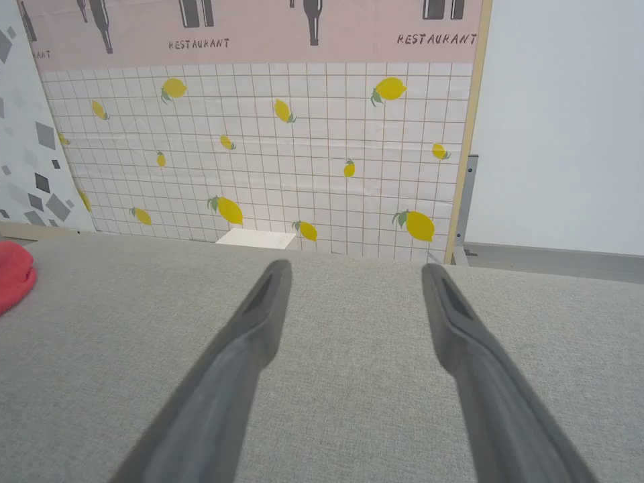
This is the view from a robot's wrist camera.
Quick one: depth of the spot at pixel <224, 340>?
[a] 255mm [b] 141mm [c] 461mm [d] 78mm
[d]
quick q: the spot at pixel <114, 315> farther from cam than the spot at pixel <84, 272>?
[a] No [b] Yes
[a]
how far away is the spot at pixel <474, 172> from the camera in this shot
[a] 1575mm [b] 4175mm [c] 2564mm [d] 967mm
[d]
